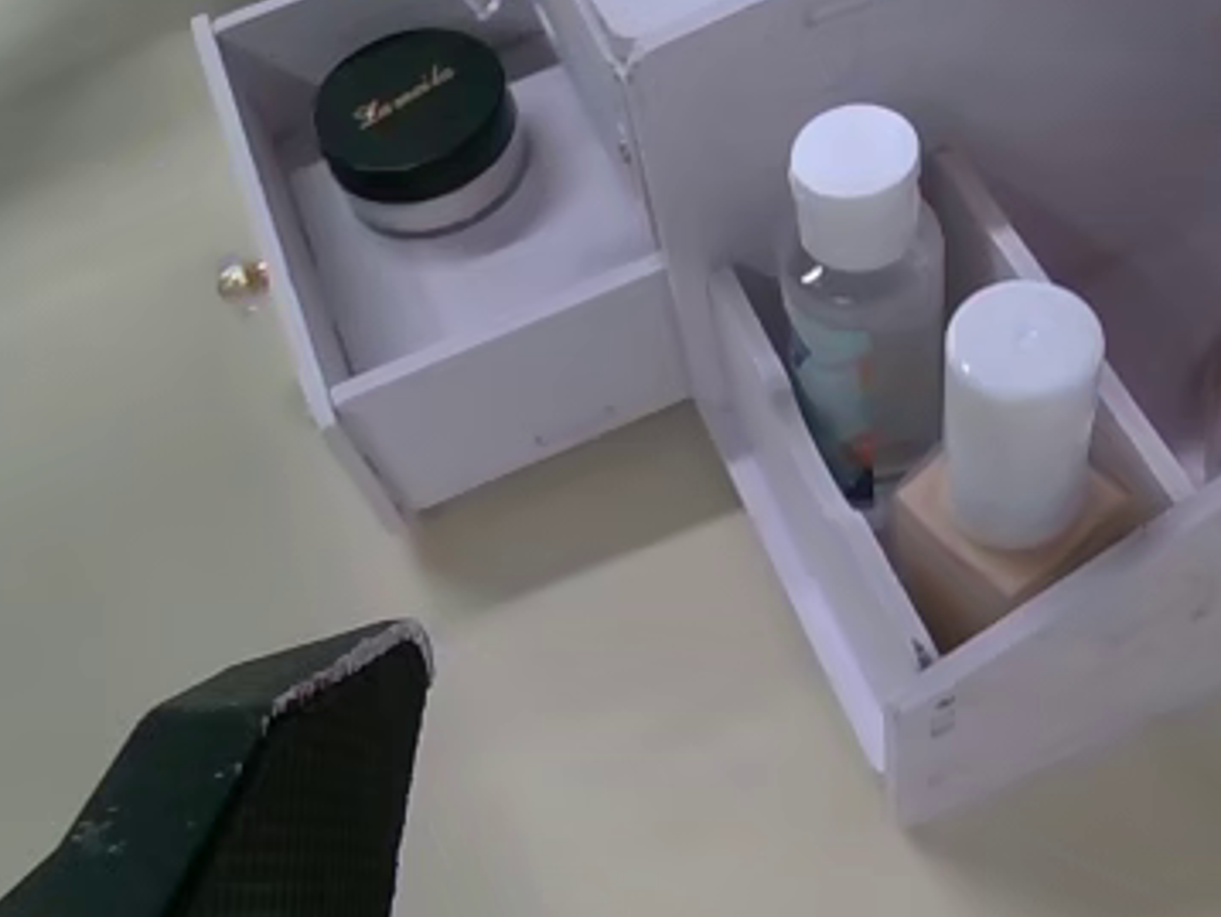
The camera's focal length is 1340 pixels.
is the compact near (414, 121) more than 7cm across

No

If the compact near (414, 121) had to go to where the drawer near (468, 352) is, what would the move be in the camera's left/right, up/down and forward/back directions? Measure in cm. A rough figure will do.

right 3 / down 7 / back 5

